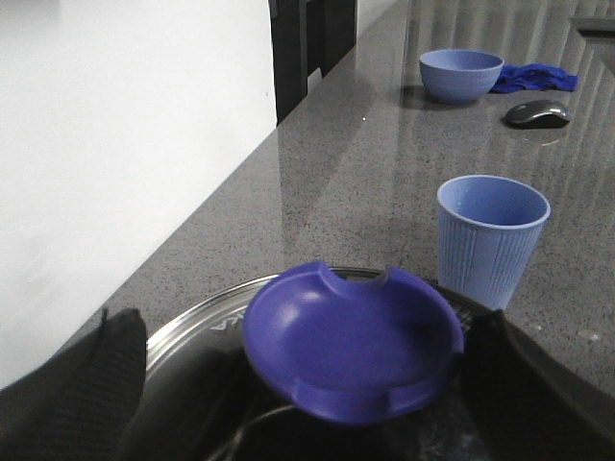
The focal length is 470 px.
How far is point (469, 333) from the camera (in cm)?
10.4
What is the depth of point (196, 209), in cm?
54.9
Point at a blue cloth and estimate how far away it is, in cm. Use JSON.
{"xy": [532, 76], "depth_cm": 92.3}
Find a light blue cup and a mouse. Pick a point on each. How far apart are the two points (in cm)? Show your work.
Light blue cup: pixel (492, 216), depth ≈ 40.2 cm
Mouse: pixel (543, 112), depth ≈ 73.9 cm
Offset across the image ≈ 26.1 cm
Depth offset = 73.9 − 40.2 = 33.7 cm
Distance = √(offset across the image² + depth offset²) = √(26.1² + 33.7²) = 42.6 cm
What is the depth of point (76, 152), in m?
0.368
